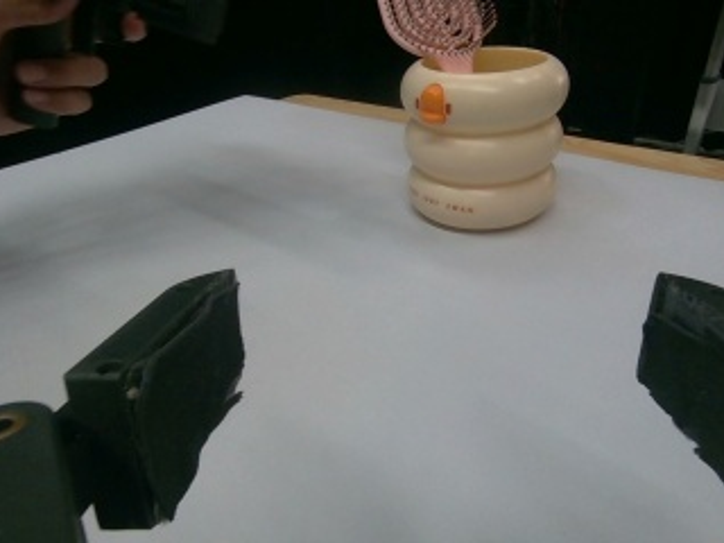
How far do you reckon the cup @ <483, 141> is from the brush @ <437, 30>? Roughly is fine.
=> 8 centimeters.
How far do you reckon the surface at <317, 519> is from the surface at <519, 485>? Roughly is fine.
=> 7 centimeters.
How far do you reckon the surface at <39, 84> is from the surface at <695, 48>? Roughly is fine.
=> 194 centimeters.
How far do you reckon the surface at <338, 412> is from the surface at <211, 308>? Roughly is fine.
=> 14 centimeters.
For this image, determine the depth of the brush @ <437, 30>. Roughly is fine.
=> 30 centimeters.
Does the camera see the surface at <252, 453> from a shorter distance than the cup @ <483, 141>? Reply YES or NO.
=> YES.
